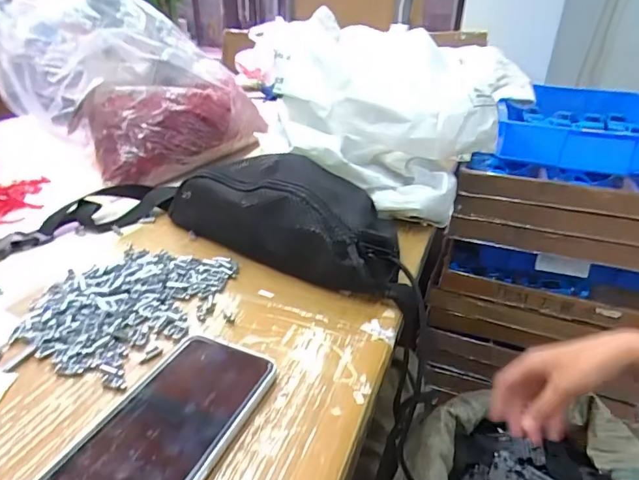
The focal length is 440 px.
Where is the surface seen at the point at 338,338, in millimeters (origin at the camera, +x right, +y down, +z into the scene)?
(16, 81, 364)

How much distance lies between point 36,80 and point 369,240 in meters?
0.535

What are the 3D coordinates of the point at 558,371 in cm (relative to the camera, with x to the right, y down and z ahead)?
(22.0, 12.1, 39.6)

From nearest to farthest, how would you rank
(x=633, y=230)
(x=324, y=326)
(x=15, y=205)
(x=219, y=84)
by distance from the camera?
1. (x=324, y=326)
2. (x=15, y=205)
3. (x=219, y=84)
4. (x=633, y=230)

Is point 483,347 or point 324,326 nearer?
point 324,326

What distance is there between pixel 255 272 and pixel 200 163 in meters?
0.265

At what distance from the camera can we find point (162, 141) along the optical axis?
59.7cm

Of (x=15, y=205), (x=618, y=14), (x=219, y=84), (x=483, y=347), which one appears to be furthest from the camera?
(x=618, y=14)

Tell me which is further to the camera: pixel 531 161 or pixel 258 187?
pixel 531 161

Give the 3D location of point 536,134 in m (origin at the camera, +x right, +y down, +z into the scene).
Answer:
(0.411, -0.198, 0.812)

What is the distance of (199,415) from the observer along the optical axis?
28.5cm

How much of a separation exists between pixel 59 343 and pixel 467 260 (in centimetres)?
81.0

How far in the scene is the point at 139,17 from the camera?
64.5 cm

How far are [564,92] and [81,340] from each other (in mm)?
1356

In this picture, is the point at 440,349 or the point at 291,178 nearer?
the point at 291,178

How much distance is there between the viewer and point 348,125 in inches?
21.00

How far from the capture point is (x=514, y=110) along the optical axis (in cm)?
105.2

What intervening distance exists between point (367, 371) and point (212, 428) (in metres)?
0.118

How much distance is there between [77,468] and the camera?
0.254 meters

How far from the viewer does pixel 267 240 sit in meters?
0.431

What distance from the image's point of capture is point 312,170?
20.07 inches

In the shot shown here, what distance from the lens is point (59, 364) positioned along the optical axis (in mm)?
333

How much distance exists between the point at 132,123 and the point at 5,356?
35.3 cm
